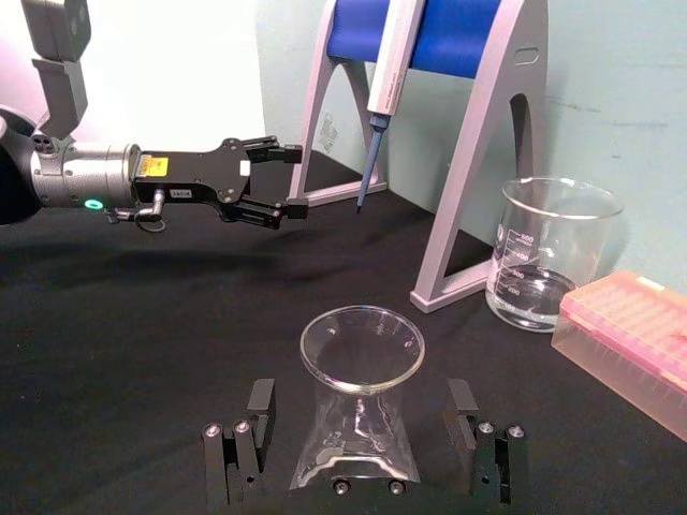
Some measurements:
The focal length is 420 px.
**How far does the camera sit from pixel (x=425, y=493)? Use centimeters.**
10.0cm.

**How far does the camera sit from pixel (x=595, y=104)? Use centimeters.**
37.1cm.

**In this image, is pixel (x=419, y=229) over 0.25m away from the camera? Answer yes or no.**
Yes.

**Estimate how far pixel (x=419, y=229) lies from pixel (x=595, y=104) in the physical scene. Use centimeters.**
24.4cm.

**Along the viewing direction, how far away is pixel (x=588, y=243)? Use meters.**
0.333m.

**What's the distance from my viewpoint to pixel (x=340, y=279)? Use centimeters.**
45.1cm.

